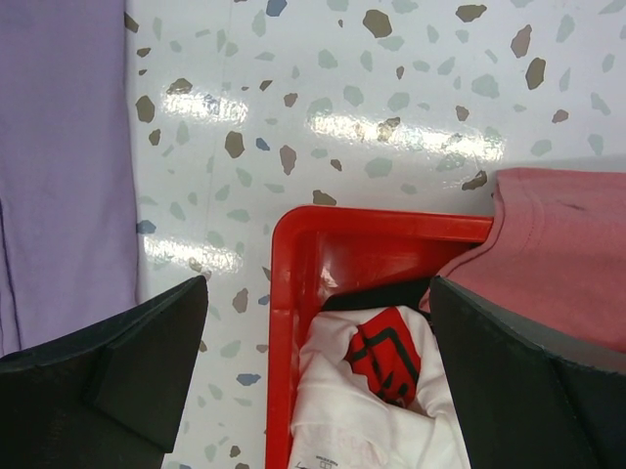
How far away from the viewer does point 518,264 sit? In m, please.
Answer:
Its depth is about 0.216 m.
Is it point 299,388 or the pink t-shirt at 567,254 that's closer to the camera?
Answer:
The pink t-shirt at 567,254 is closer to the camera.
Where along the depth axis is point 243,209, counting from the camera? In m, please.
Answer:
Estimated at 0.289 m.
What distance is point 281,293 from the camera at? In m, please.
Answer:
That's 0.215 m.
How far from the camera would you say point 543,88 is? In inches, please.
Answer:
It's about 10.2 in away.
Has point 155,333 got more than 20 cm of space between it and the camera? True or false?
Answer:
False.
